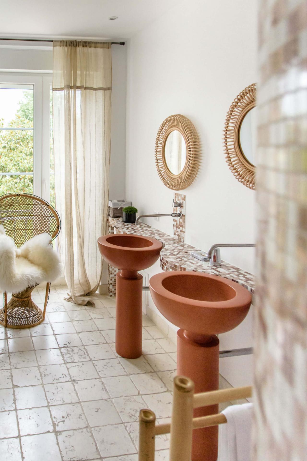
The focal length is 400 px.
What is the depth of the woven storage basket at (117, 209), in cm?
386.3
